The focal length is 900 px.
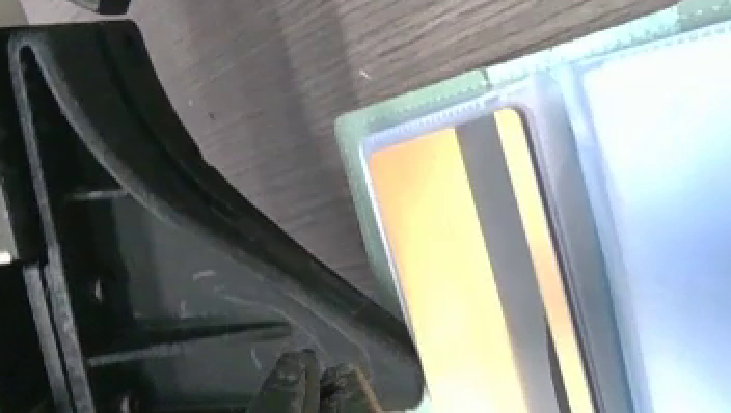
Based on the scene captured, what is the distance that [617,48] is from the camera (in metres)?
0.16

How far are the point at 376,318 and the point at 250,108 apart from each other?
0.301ft

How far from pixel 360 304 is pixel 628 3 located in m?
0.09

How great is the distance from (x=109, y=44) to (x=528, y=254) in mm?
114

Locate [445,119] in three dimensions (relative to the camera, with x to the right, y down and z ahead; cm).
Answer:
(1.7, -1.8, 19.6)

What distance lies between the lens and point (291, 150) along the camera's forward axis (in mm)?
262

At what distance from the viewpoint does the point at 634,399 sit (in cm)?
16.8

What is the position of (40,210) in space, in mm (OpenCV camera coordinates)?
(-72, 1, 197)

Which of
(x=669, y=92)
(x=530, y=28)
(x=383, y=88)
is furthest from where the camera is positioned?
(x=383, y=88)

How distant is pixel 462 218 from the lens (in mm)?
194

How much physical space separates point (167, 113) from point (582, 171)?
0.375 ft

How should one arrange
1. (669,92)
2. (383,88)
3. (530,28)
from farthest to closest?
1. (383,88)
2. (530,28)
3. (669,92)

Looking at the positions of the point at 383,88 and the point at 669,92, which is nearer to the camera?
the point at 669,92

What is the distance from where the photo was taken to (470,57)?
7.76 inches

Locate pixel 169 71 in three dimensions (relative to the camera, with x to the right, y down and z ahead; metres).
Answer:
(-0.069, -0.047, 0.315)

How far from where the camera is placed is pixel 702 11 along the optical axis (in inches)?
5.95

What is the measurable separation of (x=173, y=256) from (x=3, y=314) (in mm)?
40

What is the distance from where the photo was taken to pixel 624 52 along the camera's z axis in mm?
158

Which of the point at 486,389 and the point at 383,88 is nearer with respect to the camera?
the point at 486,389

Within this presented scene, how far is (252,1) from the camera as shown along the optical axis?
263mm

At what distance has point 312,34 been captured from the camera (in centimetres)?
24.4
